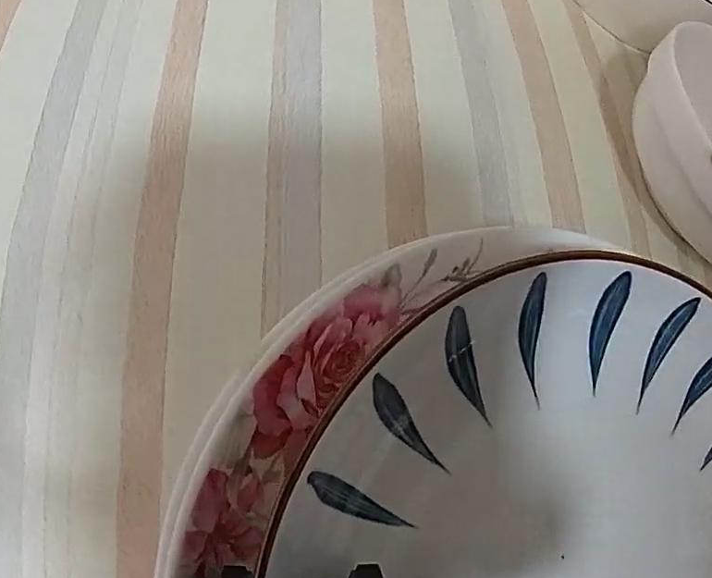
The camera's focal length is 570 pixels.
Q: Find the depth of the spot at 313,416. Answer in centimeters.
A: Close to 13cm.
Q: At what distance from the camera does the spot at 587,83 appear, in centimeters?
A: Around 24cm.
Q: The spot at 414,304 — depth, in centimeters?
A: 15cm, roughly.
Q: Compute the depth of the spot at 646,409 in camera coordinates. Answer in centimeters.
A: I'd say 17cm.
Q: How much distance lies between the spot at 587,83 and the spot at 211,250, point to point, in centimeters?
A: Estimated: 18cm.
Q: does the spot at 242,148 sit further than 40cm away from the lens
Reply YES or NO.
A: NO
